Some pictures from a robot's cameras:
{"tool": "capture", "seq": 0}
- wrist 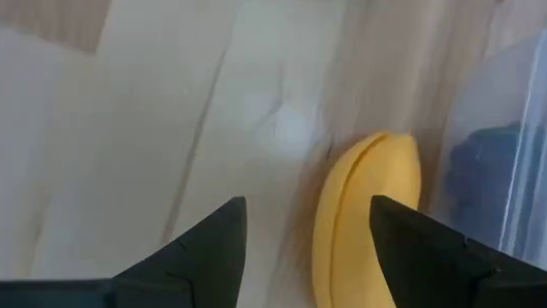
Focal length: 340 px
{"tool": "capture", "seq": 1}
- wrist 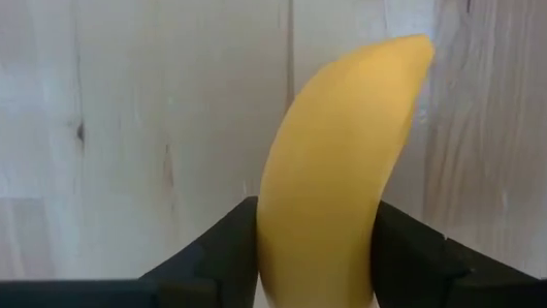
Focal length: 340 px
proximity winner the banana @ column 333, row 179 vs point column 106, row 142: the banana @ column 333, row 179
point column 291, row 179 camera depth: 8.6 cm
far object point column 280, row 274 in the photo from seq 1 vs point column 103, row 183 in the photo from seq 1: point column 103, row 183 in the photo from seq 1
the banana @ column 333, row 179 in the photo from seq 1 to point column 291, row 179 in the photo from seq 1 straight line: 1.1 cm
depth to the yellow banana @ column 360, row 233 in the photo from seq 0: 12.1 cm
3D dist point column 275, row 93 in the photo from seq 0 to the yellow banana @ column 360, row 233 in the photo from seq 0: 6.4 cm
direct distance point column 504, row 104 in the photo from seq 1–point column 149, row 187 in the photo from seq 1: 12.3 cm
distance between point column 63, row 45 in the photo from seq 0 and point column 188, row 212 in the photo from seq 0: 7.4 cm
